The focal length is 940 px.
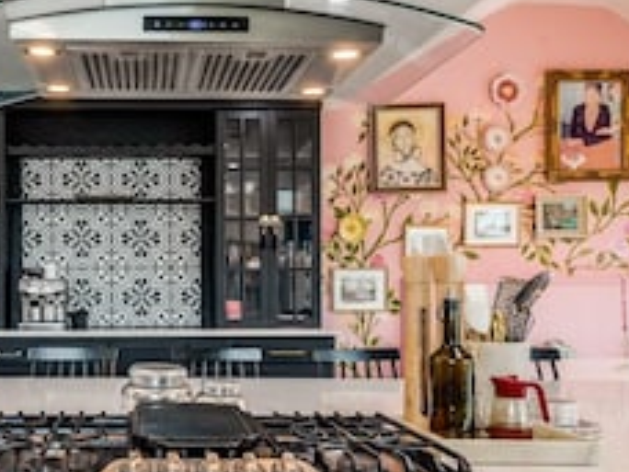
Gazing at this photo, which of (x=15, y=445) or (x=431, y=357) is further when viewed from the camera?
(x=431, y=357)

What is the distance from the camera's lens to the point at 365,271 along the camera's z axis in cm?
650

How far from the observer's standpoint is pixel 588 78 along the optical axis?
690 cm

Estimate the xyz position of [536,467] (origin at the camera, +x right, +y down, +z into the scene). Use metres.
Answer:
(0.33, 0.36, 1.52)

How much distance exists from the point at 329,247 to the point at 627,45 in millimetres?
2455

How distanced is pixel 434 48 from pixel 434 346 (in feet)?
1.86

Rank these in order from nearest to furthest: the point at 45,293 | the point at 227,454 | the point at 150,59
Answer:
the point at 227,454 → the point at 150,59 → the point at 45,293

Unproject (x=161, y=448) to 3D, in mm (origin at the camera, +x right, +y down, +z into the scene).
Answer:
(-235, 328, 1414)

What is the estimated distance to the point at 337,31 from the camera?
1.67 metres

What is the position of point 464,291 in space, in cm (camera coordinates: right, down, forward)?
(27, 11, 183)

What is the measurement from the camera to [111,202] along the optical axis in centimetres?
582

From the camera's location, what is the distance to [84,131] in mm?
5901

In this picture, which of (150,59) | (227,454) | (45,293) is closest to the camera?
(227,454)

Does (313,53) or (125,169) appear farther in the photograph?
(125,169)

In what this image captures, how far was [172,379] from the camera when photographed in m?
1.90

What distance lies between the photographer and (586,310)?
679 cm

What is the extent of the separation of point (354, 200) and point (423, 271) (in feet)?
15.4

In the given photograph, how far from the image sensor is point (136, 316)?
589 cm

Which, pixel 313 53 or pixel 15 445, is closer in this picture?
pixel 15 445

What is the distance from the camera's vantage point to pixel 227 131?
5.74 m

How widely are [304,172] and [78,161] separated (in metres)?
1.44

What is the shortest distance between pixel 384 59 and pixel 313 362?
3430mm

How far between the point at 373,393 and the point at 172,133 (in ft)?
13.1
